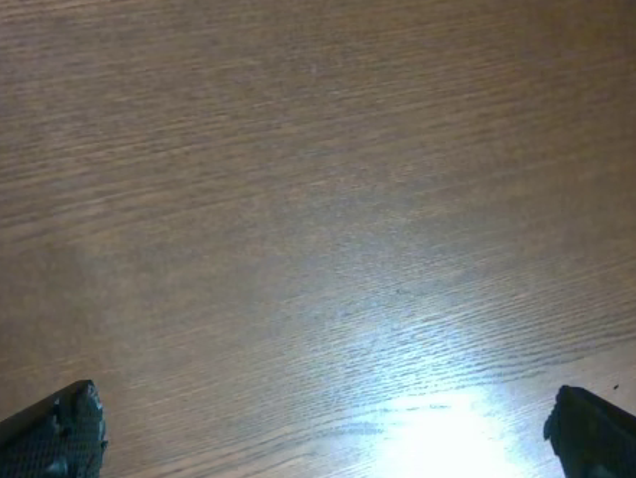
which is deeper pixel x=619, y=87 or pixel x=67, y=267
Pixel x=619, y=87.
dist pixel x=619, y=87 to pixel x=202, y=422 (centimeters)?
33.5 centimeters.
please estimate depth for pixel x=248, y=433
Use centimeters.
28.3 centimeters.
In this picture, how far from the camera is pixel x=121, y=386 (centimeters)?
25.8 centimeters.
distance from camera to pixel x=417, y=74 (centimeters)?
26.4 centimeters.
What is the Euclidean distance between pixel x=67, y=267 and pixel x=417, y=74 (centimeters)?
21.5 centimeters.
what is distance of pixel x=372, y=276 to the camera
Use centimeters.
28.2 centimeters.
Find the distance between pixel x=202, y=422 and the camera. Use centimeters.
27.4 centimeters.
